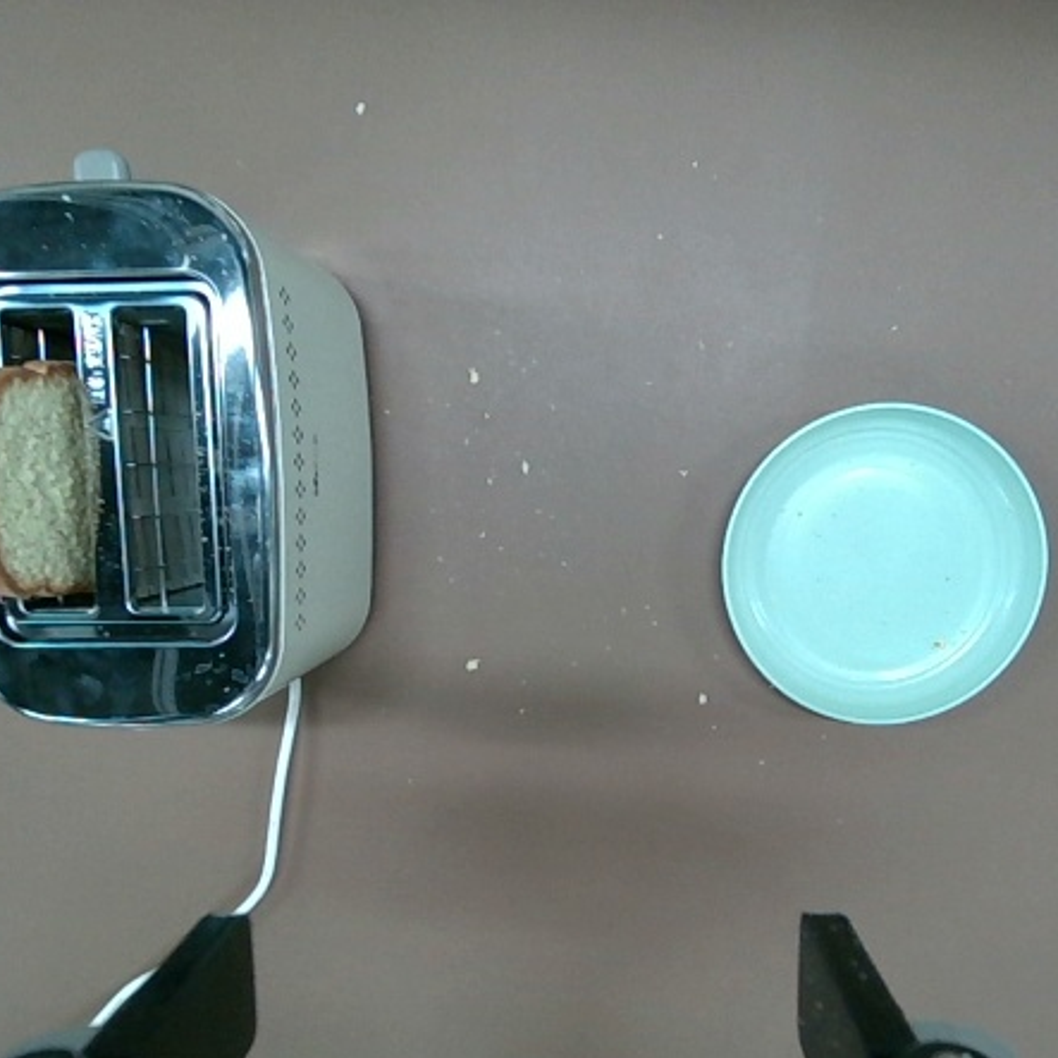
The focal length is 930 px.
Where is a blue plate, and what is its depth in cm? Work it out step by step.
Pixel: (884, 548)
Endpoints: (722, 563), (1047, 563)
Apparent size = 1047 - 722 = 325 px
Real size ≈ 19.9 cm
Depth = focal length · real size / apparent size = 930 · 19.9 / 325 = 56.9 cm
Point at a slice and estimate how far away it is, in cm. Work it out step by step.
Pixel: (20, 428)
Endpoints: (18, 367), (27, 596)
Apparent size = √((27 - 18)² + (596 - 367)²) = 229 px
Real size ≈ 9.9 cm
Depth = focal length · real size / apparent size = 930 · 9.9 / 229 = 40.2 cm
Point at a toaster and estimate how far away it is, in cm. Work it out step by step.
Pixel: (211, 345)
Endpoints: (144, 182), (167, 721)
Apparent size = √((167 - 144)² + (721 - 182)²) = 539 px
Real size ≈ 24.1 cm
Depth = focal length · real size / apparent size = 930 · 24.1 / 539 = 41.6 cm
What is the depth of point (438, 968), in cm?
63.0
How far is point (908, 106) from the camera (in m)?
0.55
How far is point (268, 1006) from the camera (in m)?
0.64
